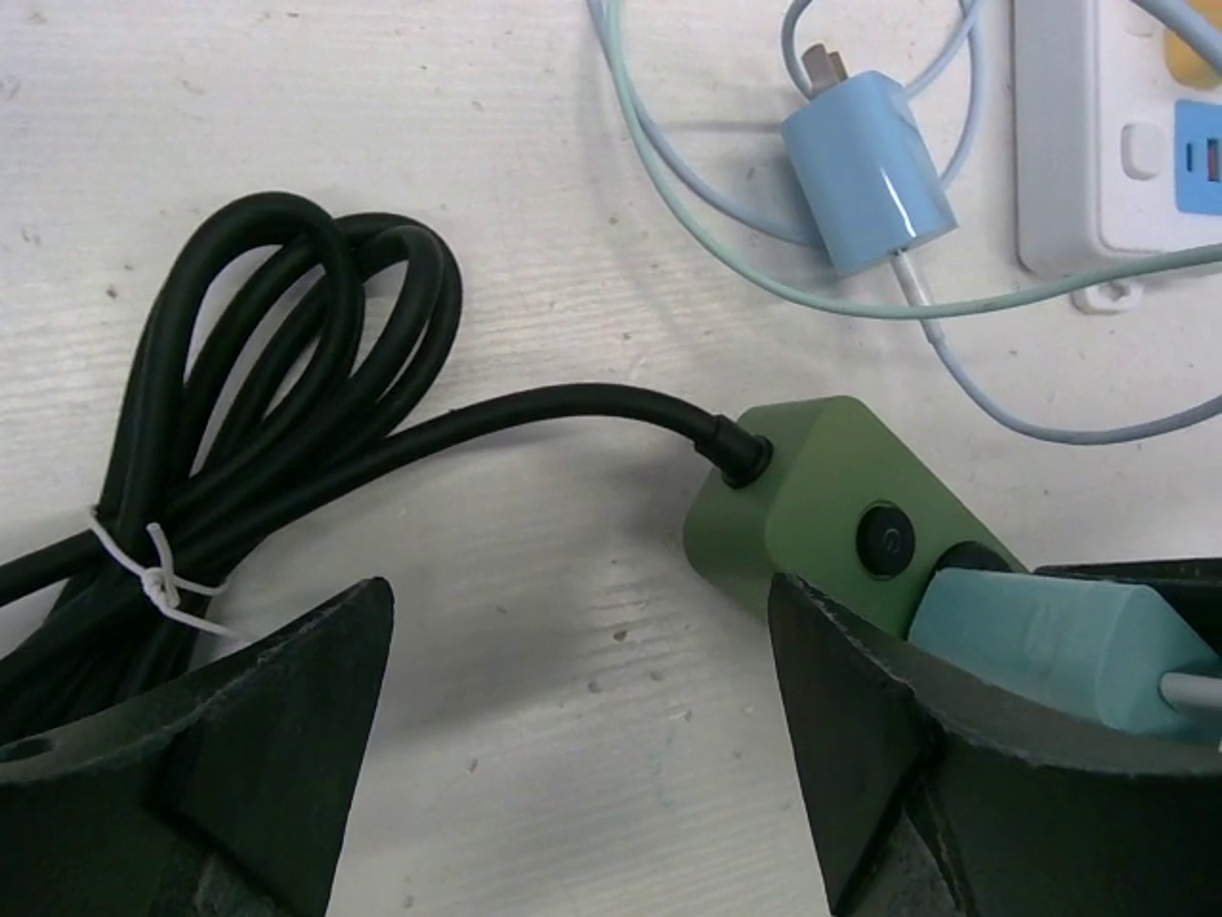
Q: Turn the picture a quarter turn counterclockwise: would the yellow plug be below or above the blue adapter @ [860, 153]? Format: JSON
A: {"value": "above"}
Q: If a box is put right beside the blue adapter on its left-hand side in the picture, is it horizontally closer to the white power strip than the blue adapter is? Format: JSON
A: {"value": "no"}
